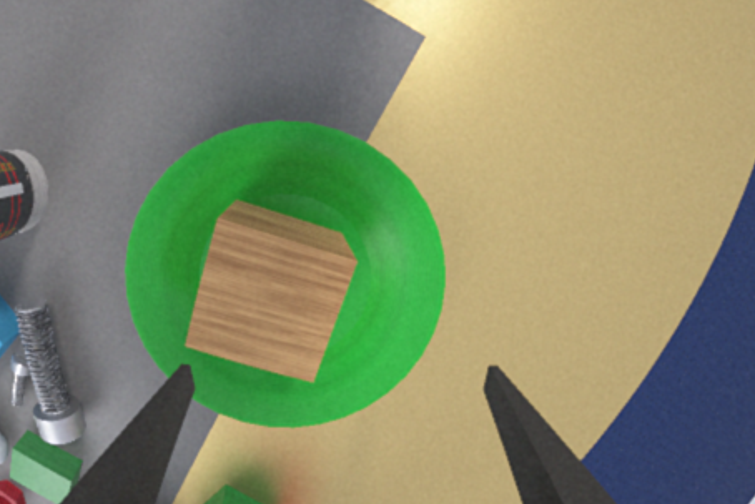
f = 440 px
(1) Which direction, up or down in its own view, must the hand go to point right at the bolt seen at x=20, y=376? Reply in plain English.
Solution: Looks like down.
(2) Which direction, up or down in its own view, must the hand go to point right at the block seen at x=44, y=468? Reply in plain English.
Solution: Looks like down.
(3) Which direction, up or down in its own view, must the hand go to point right at the plate seen at x=318, y=195? Reply in plain English.
Solution: Looks like up.
